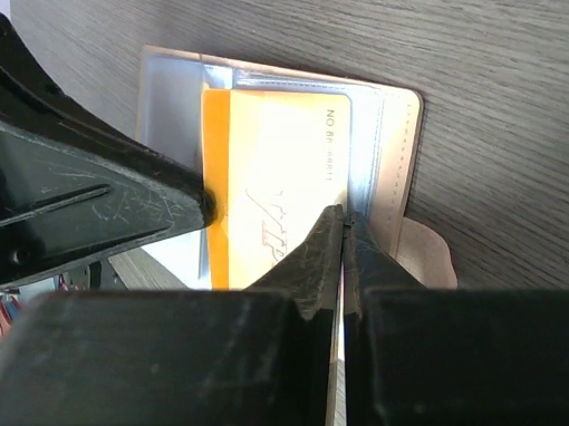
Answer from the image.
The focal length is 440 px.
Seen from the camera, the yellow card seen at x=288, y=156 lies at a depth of sixteen centimetres.
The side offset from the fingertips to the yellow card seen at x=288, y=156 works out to two centimetres to the left.
